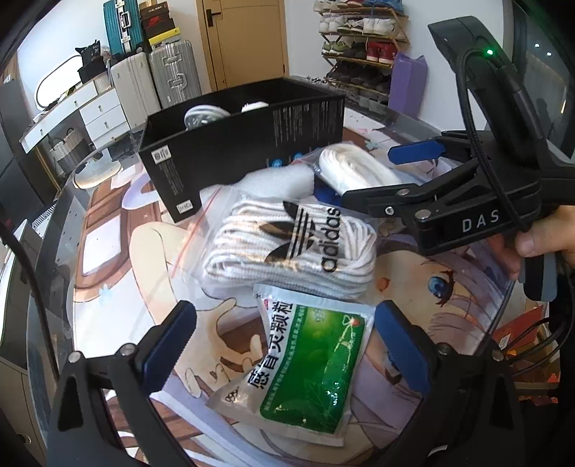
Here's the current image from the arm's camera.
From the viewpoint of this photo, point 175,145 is 12.8 centimetres away.
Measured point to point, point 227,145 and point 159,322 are 13.3 centimetres apart.
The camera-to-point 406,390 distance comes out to 8.7 centimetres.
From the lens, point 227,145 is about 14.8 centimetres away.
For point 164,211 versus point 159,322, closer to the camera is point 159,322.
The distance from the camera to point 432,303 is 11.8 centimetres.
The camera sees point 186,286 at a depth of 13.7 centimetres.
